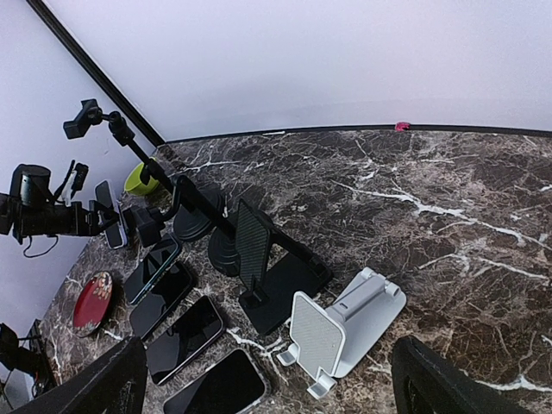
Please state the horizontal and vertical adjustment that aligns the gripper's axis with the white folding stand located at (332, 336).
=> 5 centimetres right, 10 centimetres down
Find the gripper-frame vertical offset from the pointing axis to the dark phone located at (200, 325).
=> 22 centimetres down
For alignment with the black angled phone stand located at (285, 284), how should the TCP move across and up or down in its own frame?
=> 2 centimetres right, 15 centimetres down
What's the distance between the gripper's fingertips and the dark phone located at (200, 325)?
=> 31 centimetres
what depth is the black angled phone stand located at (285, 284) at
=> 35 centimetres
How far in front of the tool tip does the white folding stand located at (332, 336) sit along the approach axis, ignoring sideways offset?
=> 9 centimetres
